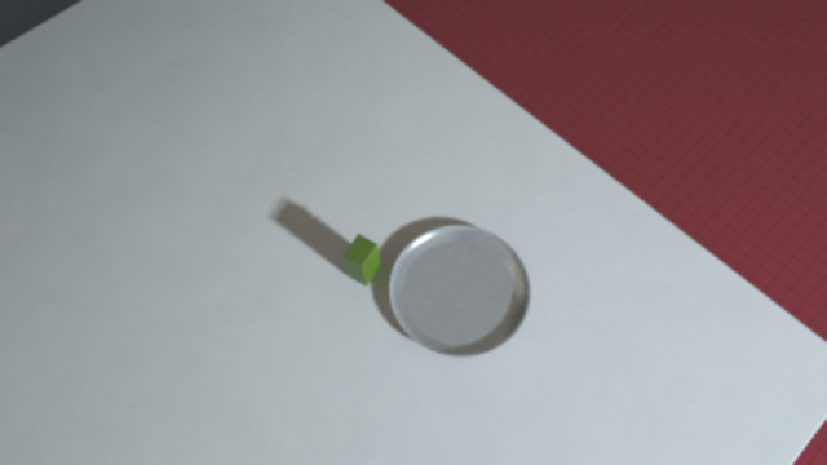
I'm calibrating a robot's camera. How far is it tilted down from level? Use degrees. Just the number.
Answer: 63
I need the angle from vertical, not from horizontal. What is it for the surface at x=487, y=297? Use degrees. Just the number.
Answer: 90
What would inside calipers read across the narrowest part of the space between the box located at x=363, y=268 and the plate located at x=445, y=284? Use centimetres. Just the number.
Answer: 1.8
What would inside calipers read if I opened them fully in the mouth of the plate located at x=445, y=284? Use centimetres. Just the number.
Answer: 16.3
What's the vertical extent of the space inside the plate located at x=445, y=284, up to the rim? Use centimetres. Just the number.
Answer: 1.1
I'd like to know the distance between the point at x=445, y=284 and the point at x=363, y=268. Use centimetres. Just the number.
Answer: 10.5
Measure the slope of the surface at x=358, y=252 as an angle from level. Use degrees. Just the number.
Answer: 0
